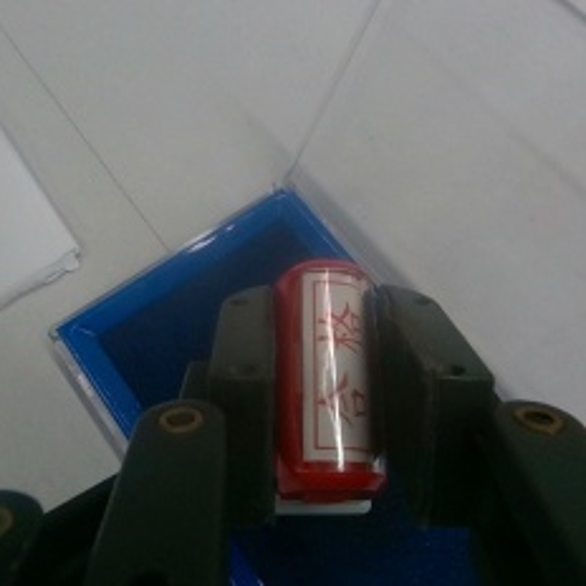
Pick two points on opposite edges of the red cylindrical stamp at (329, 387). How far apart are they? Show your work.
Actual span ≈ 4.1 cm
Edges: (327, 261), (331, 501)
Span in the image = √((331 - 327)² + (501 - 261)²) = 240 px
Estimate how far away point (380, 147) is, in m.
0.203
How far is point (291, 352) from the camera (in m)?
0.093
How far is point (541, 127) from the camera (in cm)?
21.1
